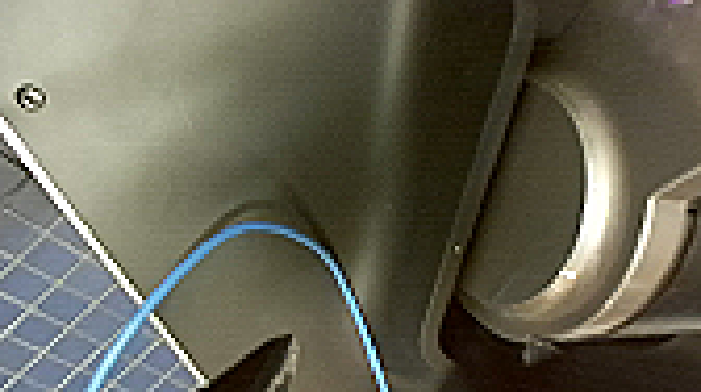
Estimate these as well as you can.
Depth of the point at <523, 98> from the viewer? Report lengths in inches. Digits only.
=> 6.2
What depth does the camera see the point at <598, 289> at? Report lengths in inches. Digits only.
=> 5.2
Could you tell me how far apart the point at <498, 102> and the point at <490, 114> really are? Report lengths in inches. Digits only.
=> 0.2
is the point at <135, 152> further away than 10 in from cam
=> no
